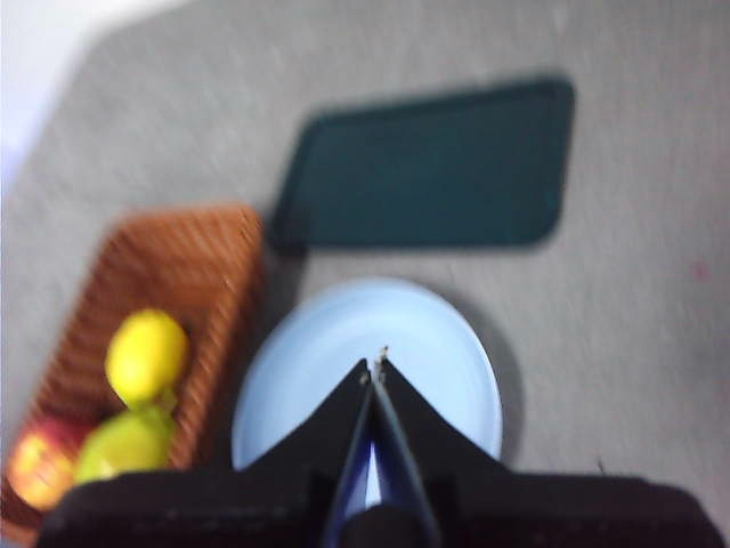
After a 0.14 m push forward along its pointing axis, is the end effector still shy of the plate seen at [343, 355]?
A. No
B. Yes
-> B
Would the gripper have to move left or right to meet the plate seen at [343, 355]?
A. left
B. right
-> A
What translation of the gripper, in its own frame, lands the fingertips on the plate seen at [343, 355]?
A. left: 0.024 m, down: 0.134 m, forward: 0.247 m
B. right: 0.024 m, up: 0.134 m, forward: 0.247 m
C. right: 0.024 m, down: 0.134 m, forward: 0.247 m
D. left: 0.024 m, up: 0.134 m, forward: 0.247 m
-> A
